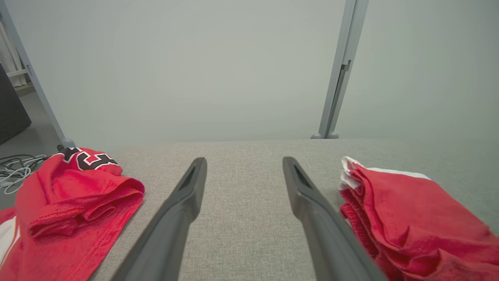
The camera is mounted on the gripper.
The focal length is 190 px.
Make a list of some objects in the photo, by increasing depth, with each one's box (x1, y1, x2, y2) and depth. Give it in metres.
red cloth: [340, 157, 499, 281]; 0.165 m
red cloth: [0, 148, 144, 280]; 0.186 m
white partition panel: [5, 0, 345, 149]; 0.601 m
white partition panel: [335, 0, 499, 139]; 0.633 m

